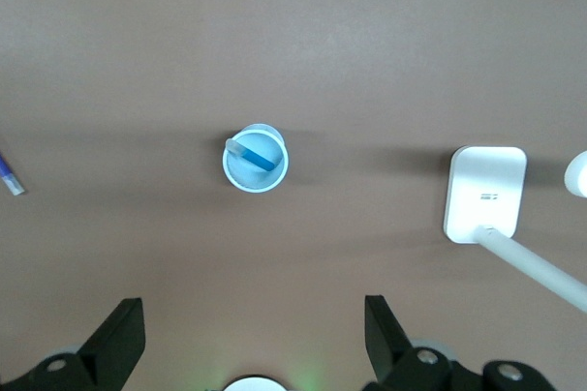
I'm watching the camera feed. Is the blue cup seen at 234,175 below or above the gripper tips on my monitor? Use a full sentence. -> In the image, the blue cup seen at 234,175 is above the gripper tips.
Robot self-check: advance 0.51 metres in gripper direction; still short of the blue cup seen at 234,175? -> no
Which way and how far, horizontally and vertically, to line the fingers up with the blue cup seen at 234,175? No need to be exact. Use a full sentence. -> To point right at the blue cup seen at 234,175, I need to shift 0.05 metres to the left and 0.00 metres up.
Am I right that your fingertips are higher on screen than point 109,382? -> Yes.
